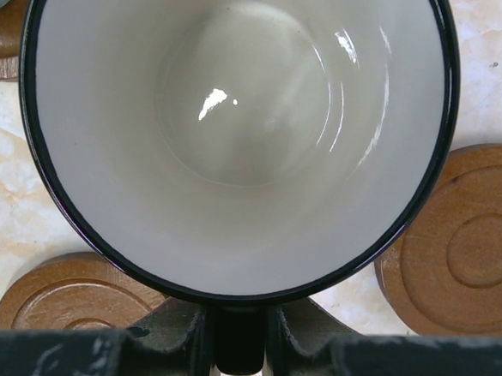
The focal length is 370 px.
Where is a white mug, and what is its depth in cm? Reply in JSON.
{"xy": [238, 120], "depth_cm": 14.4}
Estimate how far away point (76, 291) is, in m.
0.19
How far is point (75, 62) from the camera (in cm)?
8.7
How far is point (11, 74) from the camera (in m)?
0.17
